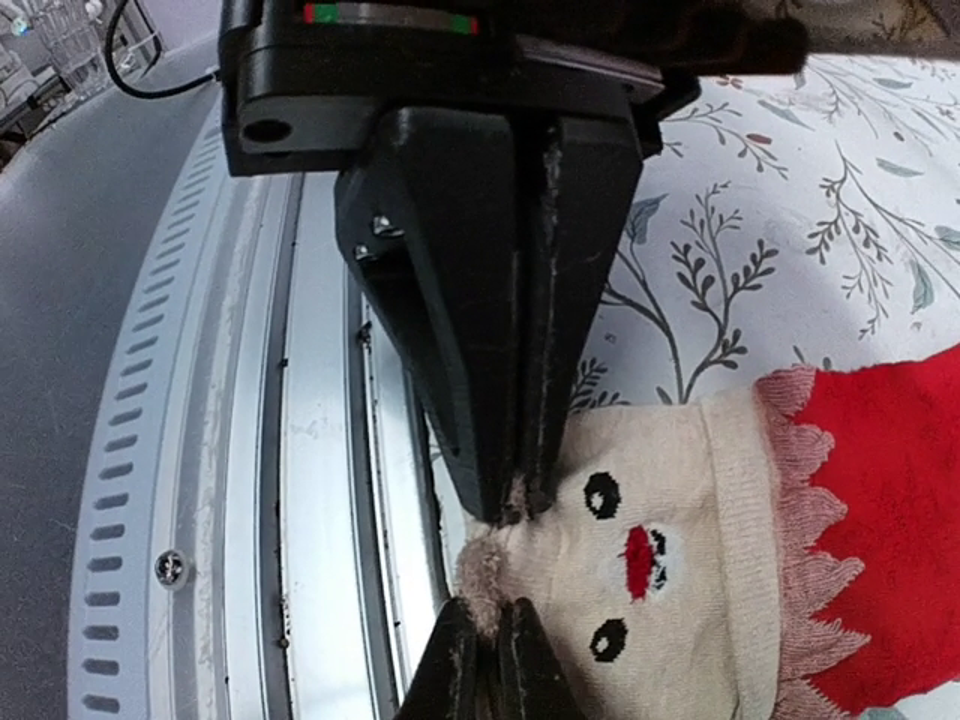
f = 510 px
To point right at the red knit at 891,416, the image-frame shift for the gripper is up.
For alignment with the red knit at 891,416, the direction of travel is right.
